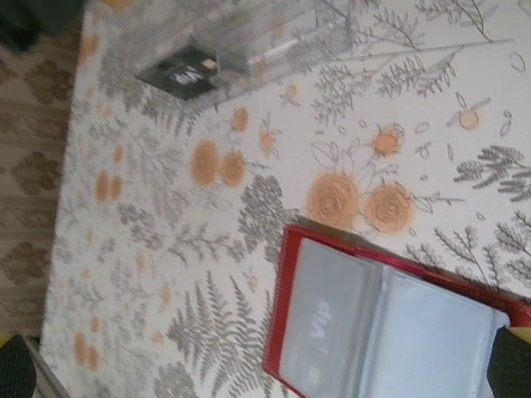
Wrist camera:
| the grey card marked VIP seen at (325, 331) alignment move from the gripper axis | right 4.1 cm, then down 13.1 cm |
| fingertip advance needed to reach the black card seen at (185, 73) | 31.2 cm |
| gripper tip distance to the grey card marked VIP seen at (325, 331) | 19.8 cm |
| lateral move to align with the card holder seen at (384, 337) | right 6.9 cm |
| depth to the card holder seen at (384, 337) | 25.1 cm |
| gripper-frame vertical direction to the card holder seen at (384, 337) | down |
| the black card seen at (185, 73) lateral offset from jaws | left 5.7 cm |
